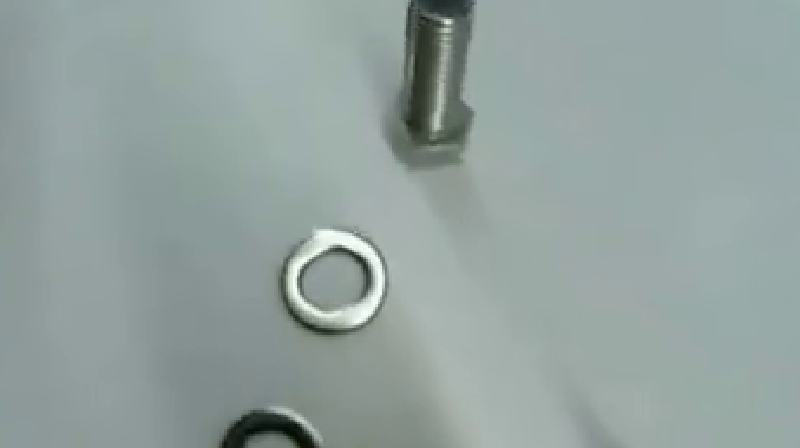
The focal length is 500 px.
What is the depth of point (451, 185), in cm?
17.4
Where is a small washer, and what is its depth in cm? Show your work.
Location: (352, 317)
Opposite edges: (282, 280), (385, 280)
Span in the image = 385 − 282 = 103 px
Real span ≈ 3.4 cm
Distance = focal length × real span ÷ span in the image = 500 × 3.4 ÷ 103 = 16.5 cm
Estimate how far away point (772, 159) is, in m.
0.185
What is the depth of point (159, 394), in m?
0.149
